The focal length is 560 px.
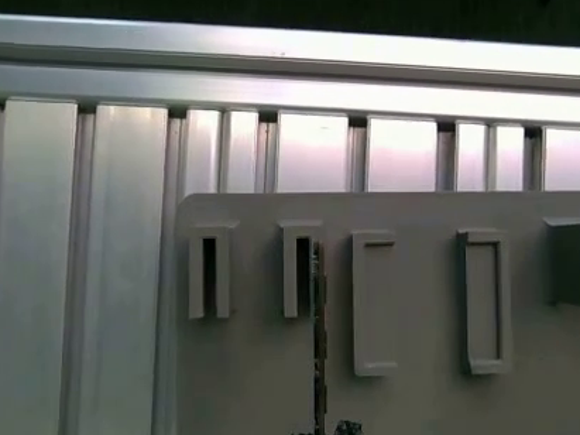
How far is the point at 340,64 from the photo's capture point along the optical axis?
0.809 ft

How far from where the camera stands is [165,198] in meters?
0.242

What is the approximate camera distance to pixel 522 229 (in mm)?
242

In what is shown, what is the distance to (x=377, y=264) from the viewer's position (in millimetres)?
230

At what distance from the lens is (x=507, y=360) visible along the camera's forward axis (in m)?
0.227

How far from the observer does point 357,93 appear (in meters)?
0.248

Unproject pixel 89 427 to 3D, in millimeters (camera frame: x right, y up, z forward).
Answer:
(-86, -90, 236)

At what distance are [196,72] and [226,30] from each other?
0.074 feet

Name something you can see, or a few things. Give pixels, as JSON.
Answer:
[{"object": "ram", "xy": [319, 328]}]

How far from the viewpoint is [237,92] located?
0.245 metres

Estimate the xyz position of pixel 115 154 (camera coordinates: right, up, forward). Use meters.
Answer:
(-0.076, 0.027, 0.242)

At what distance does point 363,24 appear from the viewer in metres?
1.073

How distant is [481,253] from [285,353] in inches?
3.61

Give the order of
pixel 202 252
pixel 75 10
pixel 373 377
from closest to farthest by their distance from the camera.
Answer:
pixel 202 252, pixel 373 377, pixel 75 10

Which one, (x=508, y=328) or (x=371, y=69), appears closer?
(x=508, y=328)

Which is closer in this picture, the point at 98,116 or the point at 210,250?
the point at 210,250

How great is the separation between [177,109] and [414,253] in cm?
12.0

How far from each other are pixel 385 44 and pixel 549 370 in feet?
0.520
